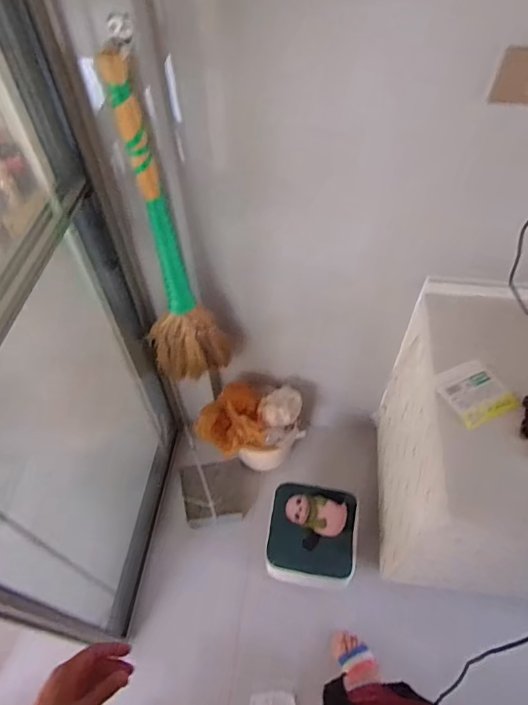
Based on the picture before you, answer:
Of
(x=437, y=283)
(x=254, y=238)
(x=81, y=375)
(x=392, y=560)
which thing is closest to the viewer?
(x=437, y=283)

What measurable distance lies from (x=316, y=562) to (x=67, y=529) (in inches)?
31.77

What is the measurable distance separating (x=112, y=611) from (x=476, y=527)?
1111 mm

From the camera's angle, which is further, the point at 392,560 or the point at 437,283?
the point at 392,560

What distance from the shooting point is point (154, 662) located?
1430 mm

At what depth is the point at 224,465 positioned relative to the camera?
5.537ft

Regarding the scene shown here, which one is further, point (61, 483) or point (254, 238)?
point (254, 238)

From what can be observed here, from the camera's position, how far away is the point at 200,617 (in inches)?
59.35

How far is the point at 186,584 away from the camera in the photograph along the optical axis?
60.96 inches

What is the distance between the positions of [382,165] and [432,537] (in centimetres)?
104.2

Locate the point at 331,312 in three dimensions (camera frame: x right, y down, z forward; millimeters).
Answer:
(242, -145, 1685)

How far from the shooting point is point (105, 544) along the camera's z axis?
5.100 feet

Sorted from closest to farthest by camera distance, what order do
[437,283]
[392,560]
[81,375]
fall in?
1. [437,283]
2. [392,560]
3. [81,375]

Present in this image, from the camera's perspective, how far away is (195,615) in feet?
4.947

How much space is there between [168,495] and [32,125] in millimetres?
1193

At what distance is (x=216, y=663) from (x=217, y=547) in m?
0.334

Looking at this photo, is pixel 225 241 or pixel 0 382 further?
pixel 225 241

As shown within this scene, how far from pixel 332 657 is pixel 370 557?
1.242 ft

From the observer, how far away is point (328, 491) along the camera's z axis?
1.453 metres

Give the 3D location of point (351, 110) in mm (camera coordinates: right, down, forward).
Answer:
(255, -705, 1367)

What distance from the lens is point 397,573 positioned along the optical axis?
1282mm

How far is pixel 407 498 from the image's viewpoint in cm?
120.4

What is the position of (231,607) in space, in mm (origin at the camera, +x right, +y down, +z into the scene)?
(-107, 828, 1525)
